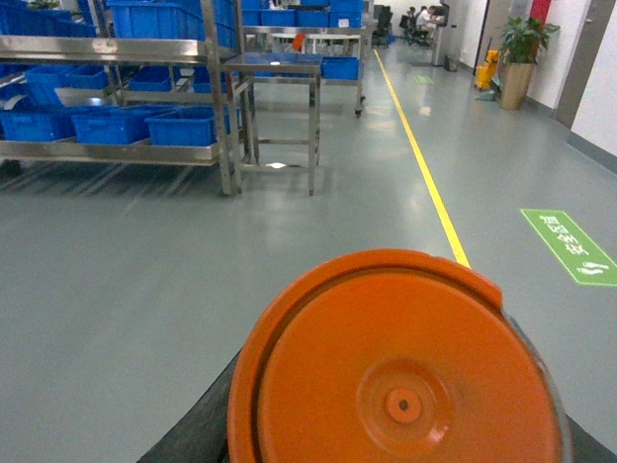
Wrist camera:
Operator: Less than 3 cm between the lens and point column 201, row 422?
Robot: Nope.
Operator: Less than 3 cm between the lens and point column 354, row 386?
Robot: Nope.
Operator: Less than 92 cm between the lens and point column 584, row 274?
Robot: Nope.
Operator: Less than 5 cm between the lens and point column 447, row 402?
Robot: Nope.
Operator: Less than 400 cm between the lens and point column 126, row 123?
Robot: Yep.
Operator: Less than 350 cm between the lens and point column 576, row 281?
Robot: Yep.
